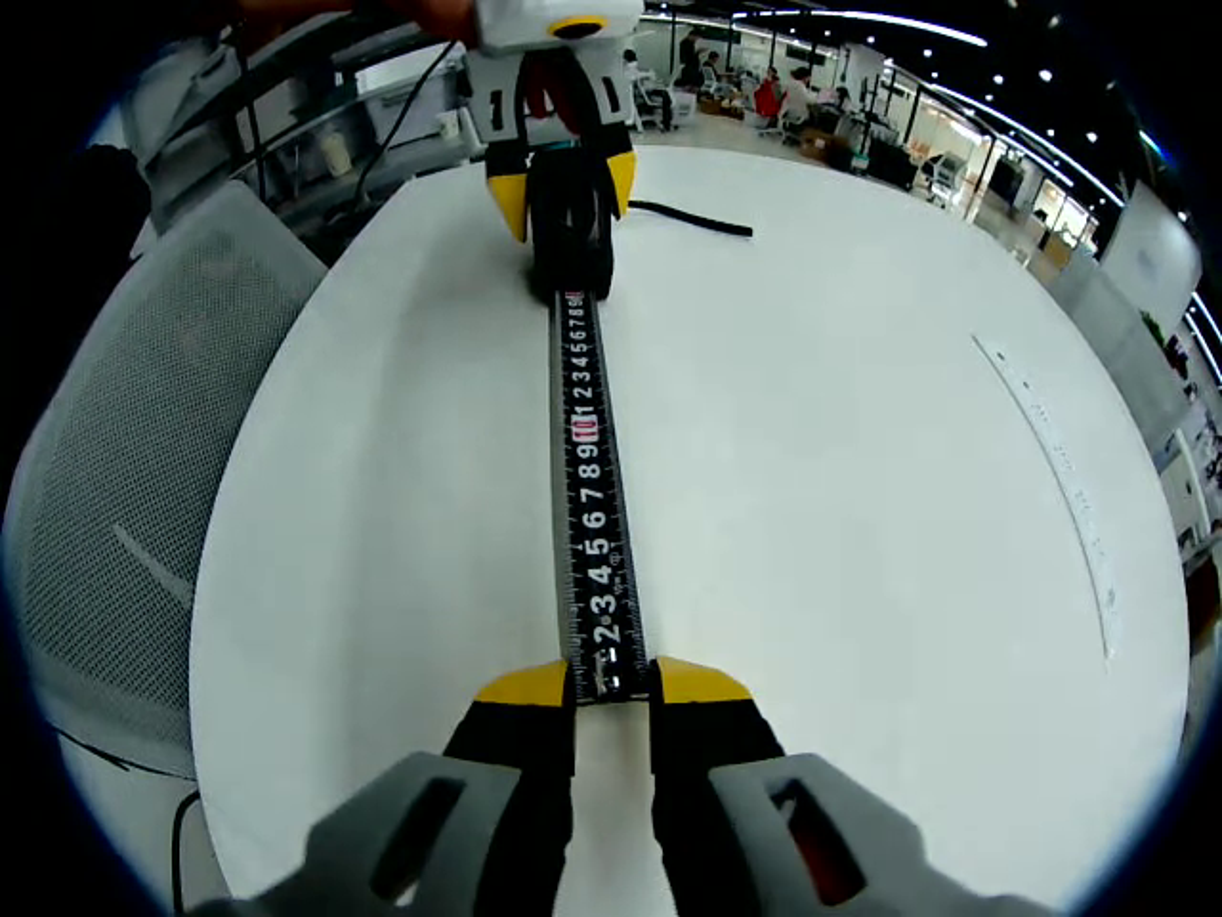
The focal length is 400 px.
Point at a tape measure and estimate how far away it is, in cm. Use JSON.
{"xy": [604, 639], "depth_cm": 12.0}
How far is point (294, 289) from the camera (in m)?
0.260
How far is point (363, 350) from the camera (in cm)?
21.1
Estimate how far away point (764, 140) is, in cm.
309.2
